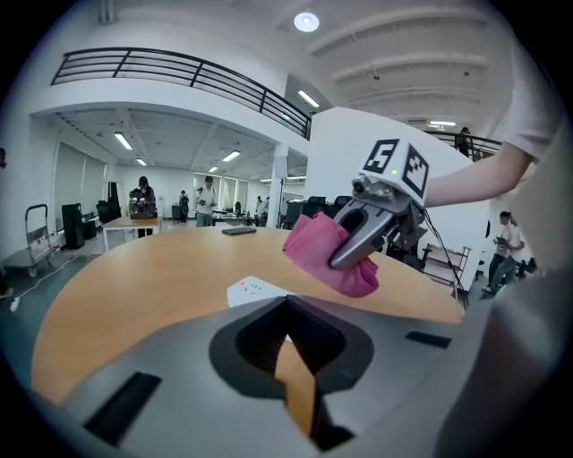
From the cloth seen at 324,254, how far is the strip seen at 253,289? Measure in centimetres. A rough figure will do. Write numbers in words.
eleven centimetres

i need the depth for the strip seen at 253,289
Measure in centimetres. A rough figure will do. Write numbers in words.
nineteen centimetres

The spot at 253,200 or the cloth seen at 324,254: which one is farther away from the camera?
the spot at 253,200

